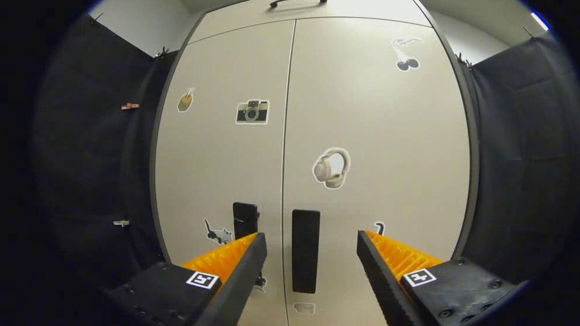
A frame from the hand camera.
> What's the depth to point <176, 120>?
approx. 11.2 in
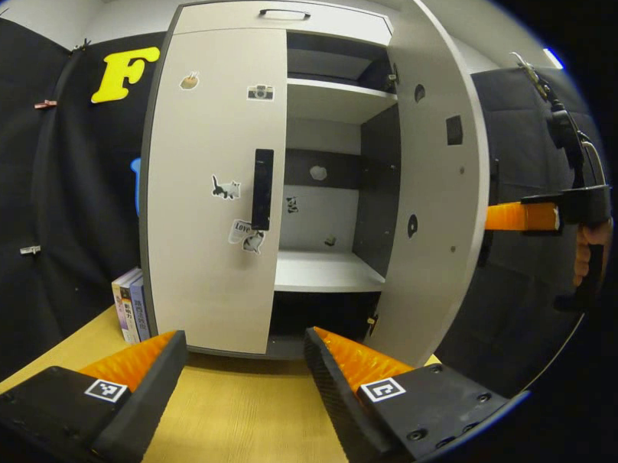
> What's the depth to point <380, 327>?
approx. 19.1 in
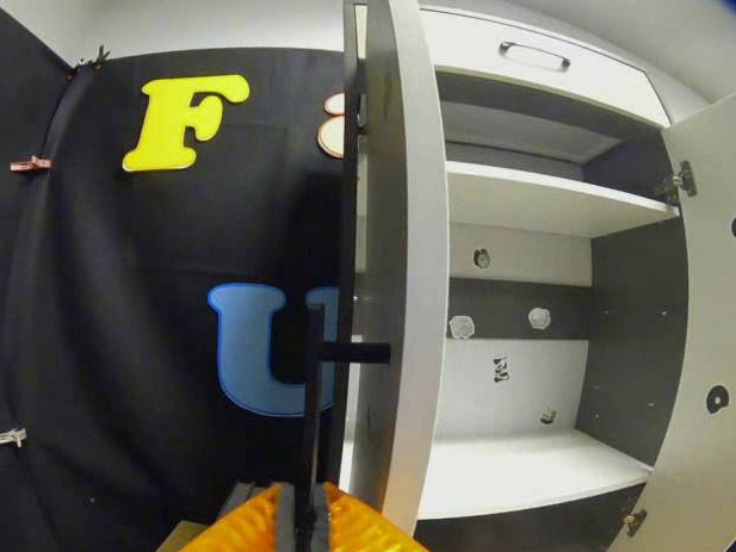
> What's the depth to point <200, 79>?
approx. 29.5 in
